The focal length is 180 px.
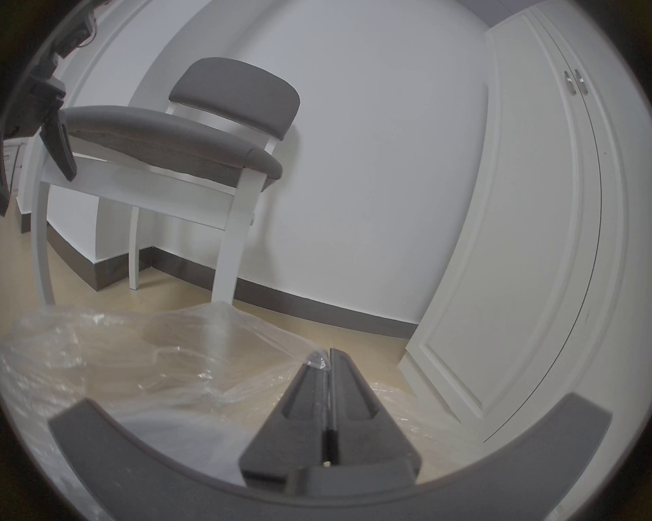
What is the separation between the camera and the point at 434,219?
0.67 meters

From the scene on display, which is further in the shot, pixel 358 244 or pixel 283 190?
pixel 358 244

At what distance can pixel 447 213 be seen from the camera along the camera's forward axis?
671 millimetres

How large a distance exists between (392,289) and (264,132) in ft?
2.49

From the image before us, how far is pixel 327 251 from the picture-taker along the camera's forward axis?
0.66 metres

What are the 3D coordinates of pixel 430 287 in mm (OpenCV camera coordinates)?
(503, 128, 761)

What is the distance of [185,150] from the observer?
0.382 feet

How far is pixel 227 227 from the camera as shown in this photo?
170 millimetres

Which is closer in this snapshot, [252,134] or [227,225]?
[227,225]

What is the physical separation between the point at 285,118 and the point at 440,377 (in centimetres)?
87.8

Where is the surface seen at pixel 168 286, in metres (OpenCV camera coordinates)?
(-0.594, 0.095, 0.520)

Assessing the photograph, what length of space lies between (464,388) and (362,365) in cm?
32.8

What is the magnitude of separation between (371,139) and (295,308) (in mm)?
719

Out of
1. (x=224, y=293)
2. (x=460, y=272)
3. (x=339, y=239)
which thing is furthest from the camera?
(x=339, y=239)

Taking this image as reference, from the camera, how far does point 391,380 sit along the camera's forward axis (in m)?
0.50

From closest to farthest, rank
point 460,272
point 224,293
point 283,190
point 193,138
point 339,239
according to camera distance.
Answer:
point 193,138 → point 224,293 → point 460,272 → point 283,190 → point 339,239

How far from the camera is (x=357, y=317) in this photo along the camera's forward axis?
75.0 centimetres

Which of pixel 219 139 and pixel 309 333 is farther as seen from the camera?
pixel 309 333

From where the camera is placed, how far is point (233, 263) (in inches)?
7.19

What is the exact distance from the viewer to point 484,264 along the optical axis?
0.37 metres

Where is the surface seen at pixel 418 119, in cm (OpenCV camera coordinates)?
(37.4, -56.8, 53.4)

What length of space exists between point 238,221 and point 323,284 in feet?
1.77

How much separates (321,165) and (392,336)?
32.84 inches
